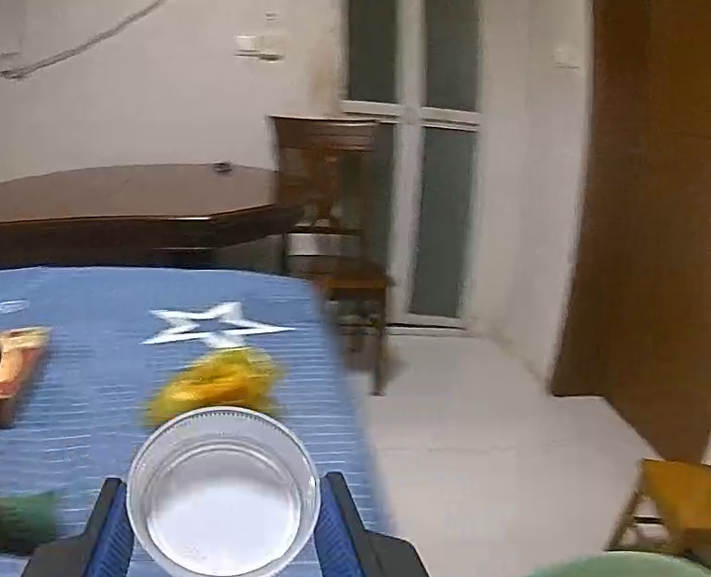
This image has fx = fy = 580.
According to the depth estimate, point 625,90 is 1.81 m from the camera.
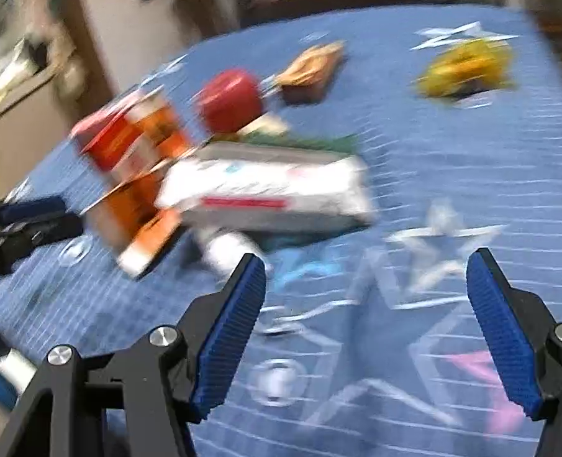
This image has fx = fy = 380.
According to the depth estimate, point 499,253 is 0.20 m from the camera.
